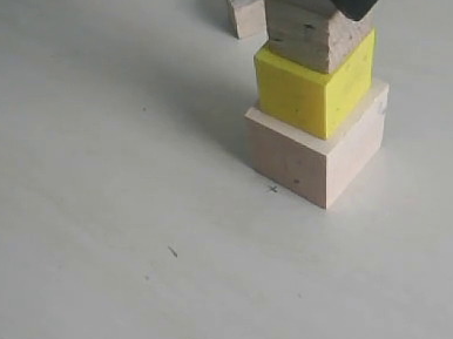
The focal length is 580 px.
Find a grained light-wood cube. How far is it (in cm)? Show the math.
Location: (311, 167)
Edges: (253, 165), (382, 137)
Apparent span = √((382 − 253)² + (165 − 137)²) = 132 px
True span ≈ 11.0 cm
Distance from the camera = focal length × true span / apparent span = 580 × 11.0 / 132 = 48.3 cm
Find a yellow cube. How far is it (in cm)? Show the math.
Location: (311, 100)
Edges: (259, 98), (371, 81)
Apparent span = √((371 − 259)² + (98 − 81)²) = 113 px
True span ≈ 8.3 cm
Distance from the camera = focal length × true span / apparent span = 580 × 8.3 / 113 = 42.6 cm
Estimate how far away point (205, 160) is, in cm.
54.9
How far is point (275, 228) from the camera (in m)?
0.499
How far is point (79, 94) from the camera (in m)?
0.627
